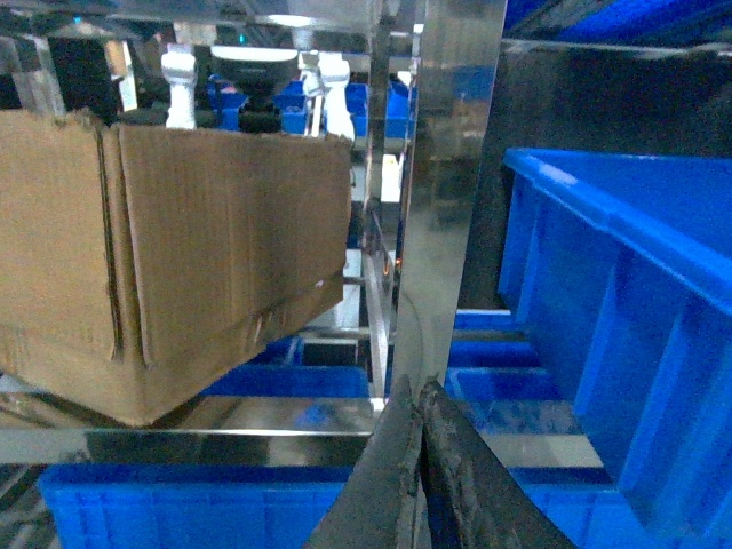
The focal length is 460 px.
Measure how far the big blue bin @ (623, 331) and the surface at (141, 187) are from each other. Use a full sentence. The actual distance between the big blue bin @ (623, 331) and the surface at (141, 187) is close to 31.0 centimeters.
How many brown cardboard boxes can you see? There is one brown cardboard box.
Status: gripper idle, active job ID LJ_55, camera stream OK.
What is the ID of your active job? LJ_55
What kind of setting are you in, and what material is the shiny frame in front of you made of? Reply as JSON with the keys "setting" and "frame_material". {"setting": "indoor workspace", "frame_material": "metal"}
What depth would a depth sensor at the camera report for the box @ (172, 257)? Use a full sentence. The estimated depth of the box @ (172, 257) from the camera is 29.5 centimeters.
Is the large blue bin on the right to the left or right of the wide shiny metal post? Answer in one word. Right
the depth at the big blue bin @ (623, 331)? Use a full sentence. In this image, the depth of the big blue bin @ (623, 331) is roughly 29.7 centimeters.
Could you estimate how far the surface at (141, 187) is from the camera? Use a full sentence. In this image, the depth of the surface at (141, 187) is roughly 26.1 centimeters.
